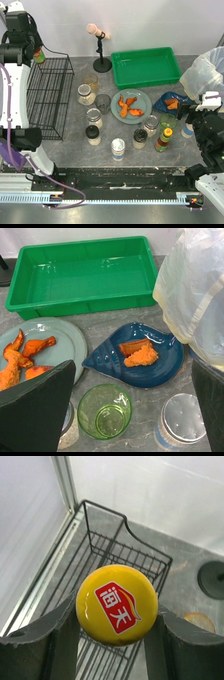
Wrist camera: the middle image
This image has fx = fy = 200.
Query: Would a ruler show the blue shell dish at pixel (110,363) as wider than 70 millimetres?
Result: yes
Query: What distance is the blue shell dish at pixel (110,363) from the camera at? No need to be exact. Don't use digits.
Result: four hundred thirty-five millimetres
